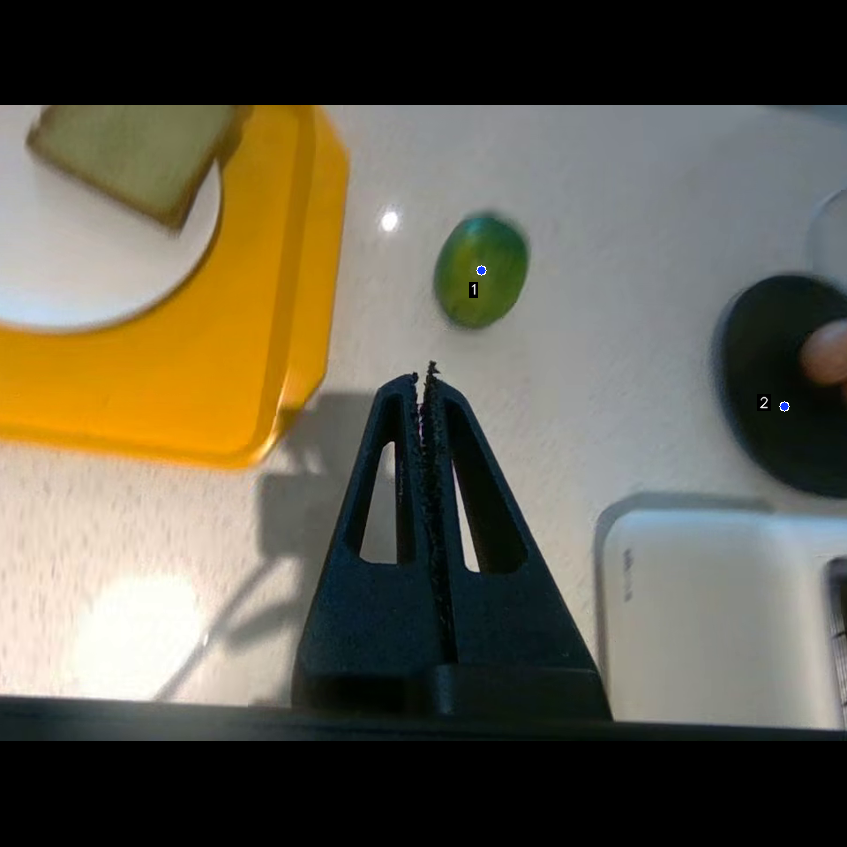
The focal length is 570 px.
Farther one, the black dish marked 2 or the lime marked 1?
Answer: The black dish
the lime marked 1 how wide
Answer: Approximately 60 millimetres
